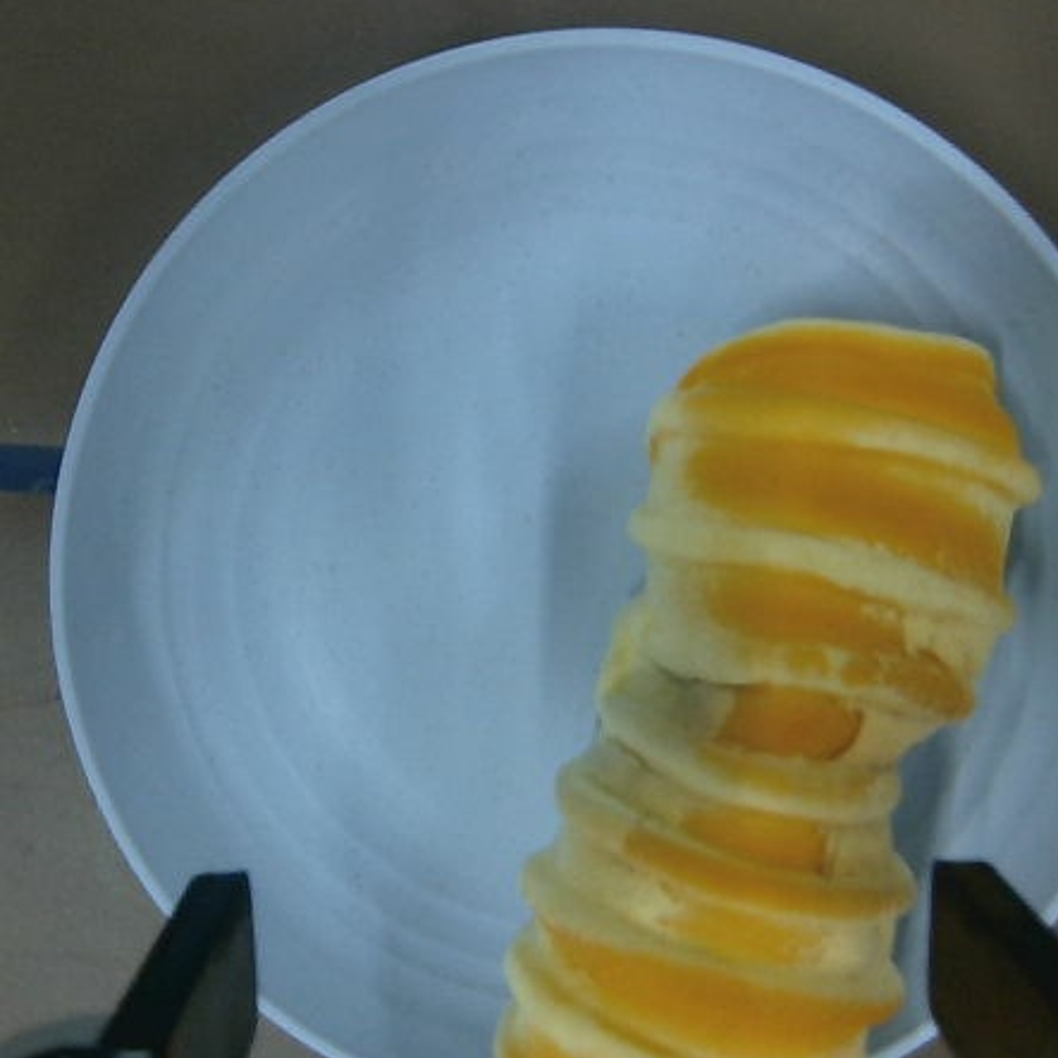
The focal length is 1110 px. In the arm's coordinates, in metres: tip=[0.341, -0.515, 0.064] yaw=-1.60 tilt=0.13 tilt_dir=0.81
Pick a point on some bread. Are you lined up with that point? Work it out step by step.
Bread: pixel (820, 636)
Where the gripper would land: (586, 868)
Gap right in the image ≈ 0.035 m
Gap up in the image ≈ 0.035 m
Image right, in the arm's axes = (cos(yaw), sin(yaw)) = (cos(-1.60), sin(-1.60)) = (-0.029, -1.000)
Image up, in the arm's axes = (-sin(yaw), cos(yaw)) = (1.000, -0.029)
Move = gap right × image right + gap up × image up = 0.035 × (-0.029, -1.000) + 0.035 × (1.000, -0.029) = (0.034, -0.036) m
Target = tip + move = (0.341, -0.515) + (0.034, -0.036) = (0.375, -0.551) m
Length of the move = √(0.034² + (-0.036)²) = 0.050 m
Lined up (within 0.02 m)? 0.050 ≥ 0.02, so no
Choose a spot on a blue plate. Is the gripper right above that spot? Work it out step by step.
Blue plate: pixel (357, 538)
Where the gripper would land: (586, 868)
Gap right in the image ≈ -0.047 m
Gap up in the image ≈ 0.049 m
Image right, in the arm's axes = (cos(yaw), sin(yaw)) = (cos(-1.60), sin(-1.60)) = (-0.029, -1.000)
Image up, in the arm's axes = (-sin(yaw), cos(yaw)) = (1.000, -0.029)
Move = gap right × image right + gap up × image up = -0.047 × (-0.029, -1.000) + 0.049 × (1.000, -0.029) = (0.050, 0.046) m
Target = tip + move = (0.341, -0.515) + (0.050, 0.046) = (0.391, -0.469) m
Length of the move = √(0.050² + 0.046²) = 0.068 m
Lined up (within 0.02 m)? 0.068 ≥ 0.02, so no
